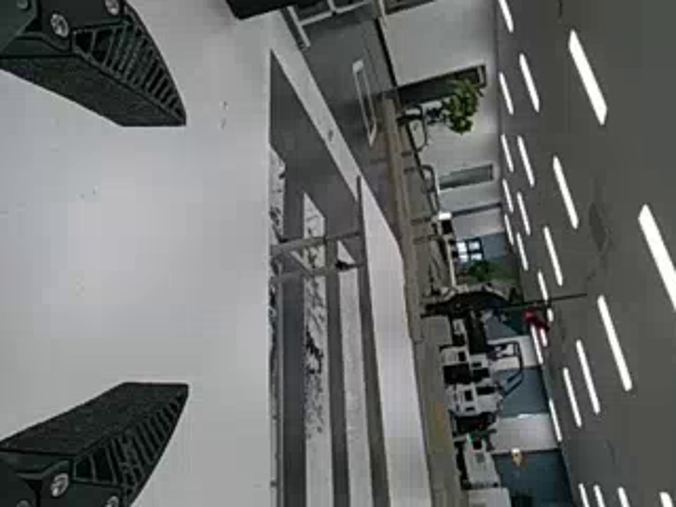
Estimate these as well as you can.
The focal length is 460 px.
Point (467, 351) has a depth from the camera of 9452 mm.
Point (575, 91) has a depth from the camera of 5766 mm.
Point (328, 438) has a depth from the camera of 2820 mm.
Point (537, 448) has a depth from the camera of 11437 mm.
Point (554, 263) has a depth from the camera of 8962 mm.
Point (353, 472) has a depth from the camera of 3151 mm.
